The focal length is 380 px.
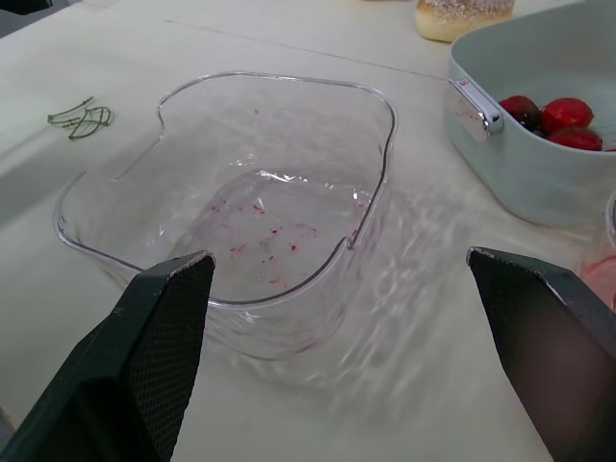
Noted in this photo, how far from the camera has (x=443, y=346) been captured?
0.19 metres

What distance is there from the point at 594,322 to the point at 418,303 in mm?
145

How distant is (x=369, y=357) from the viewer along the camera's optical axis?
191mm

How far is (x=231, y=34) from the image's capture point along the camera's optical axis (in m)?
0.45

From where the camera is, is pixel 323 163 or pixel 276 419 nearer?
pixel 276 419

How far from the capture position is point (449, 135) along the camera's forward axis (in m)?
0.27

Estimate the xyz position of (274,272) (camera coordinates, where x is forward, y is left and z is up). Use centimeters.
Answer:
(23.1, 2.0, -2.4)

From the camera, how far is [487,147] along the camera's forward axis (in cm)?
22.6

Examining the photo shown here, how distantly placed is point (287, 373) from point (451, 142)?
0.20 meters

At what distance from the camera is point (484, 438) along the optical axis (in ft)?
0.53

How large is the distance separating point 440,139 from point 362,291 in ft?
0.46

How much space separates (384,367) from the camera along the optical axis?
0.614 feet

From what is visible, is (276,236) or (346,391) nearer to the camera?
(346,391)

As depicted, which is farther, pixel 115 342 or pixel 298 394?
pixel 298 394

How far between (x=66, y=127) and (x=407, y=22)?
372 mm

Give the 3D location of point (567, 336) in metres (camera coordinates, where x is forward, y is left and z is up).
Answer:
(0.064, -0.044, -0.018)

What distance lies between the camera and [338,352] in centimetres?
19.4

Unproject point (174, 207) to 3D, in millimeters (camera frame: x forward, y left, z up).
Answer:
(278, 98, 19)

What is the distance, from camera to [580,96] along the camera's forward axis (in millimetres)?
284

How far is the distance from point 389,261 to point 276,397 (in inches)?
3.79

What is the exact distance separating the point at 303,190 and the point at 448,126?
0.377ft

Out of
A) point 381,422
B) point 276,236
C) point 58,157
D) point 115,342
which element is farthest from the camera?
point 58,157

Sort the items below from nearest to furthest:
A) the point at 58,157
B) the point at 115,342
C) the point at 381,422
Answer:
the point at 115,342 → the point at 381,422 → the point at 58,157
